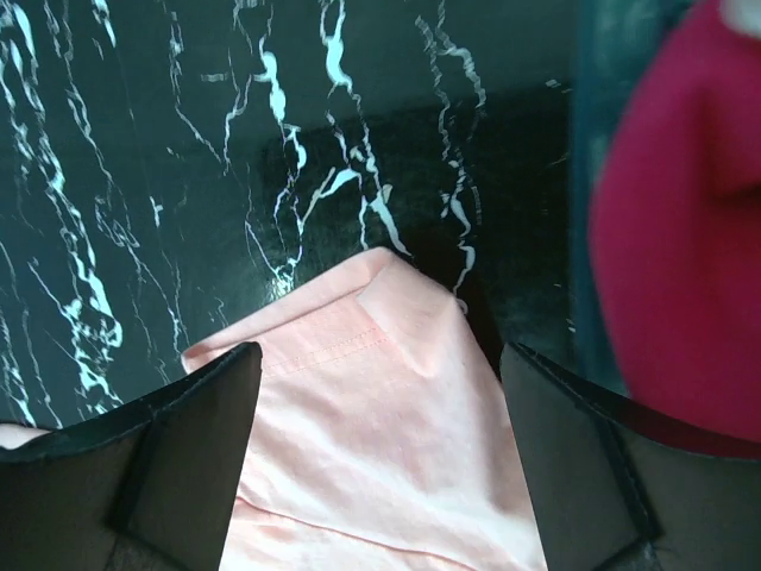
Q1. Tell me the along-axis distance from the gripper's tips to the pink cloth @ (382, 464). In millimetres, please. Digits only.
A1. 5

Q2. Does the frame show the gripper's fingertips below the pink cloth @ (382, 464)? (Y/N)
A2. N

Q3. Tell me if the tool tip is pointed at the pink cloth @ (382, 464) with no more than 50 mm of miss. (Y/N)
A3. N

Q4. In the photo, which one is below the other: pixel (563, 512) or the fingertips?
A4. pixel (563, 512)

